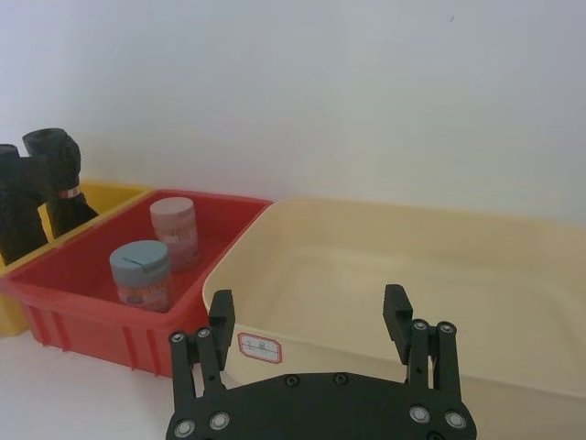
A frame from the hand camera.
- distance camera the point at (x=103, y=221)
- 0.411 m.
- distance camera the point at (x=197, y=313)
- 0.288 m.
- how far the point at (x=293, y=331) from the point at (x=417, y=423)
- 0.262 m.
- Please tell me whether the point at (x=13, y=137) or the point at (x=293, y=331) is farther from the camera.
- The point at (x=13, y=137).
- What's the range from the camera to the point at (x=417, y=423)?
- 0.100 m.
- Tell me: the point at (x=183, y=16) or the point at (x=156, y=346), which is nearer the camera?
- The point at (x=156, y=346).
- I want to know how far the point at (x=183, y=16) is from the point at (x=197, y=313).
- 0.340 m.
